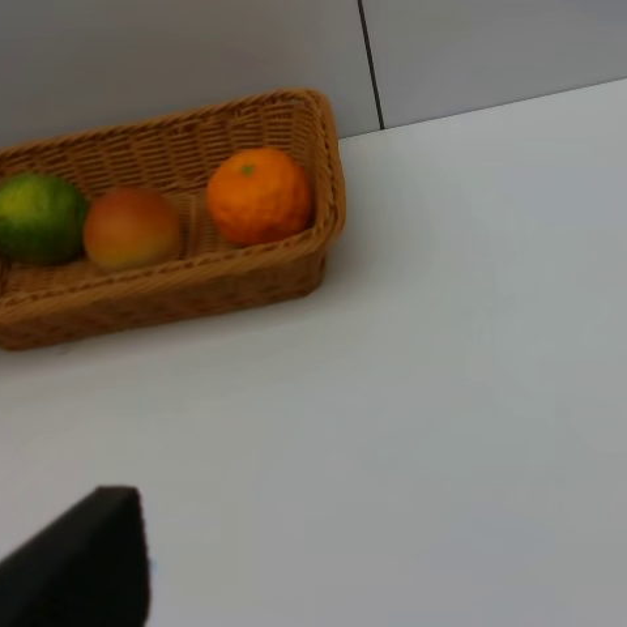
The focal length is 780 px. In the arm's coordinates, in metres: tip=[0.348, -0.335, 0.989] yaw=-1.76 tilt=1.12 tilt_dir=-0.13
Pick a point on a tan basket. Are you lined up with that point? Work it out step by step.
Tan basket: pixel (167, 298)
Where the gripper would land if lowered straight down: below the image
Offset right in the image ≈ -0.174 m
Offset up in the image ≈ 0.293 m
Image right, in the arm's axes = (cos(yaw), sin(yaw)) = (cos(-1.76), sin(-1.76)) = (-0.188, -0.982)
Image up, in the arm's axes = (-sin(yaw), cos(yaw)) = (0.982, -0.188)
Move = offset right × image right + offset up × image up = -0.174 × (-0.188, -0.982) + 0.293 × (0.982, -0.188) = (0.320, 0.116) m
Target = tip + move = (0.348, -0.335) + (0.320, 0.116) = (0.668, -0.219) m
Distance to move = √(0.320² + 0.116²) = 0.340 m
Lined up (within 0.02 m)? 0.340 ≥ 0.02, so no
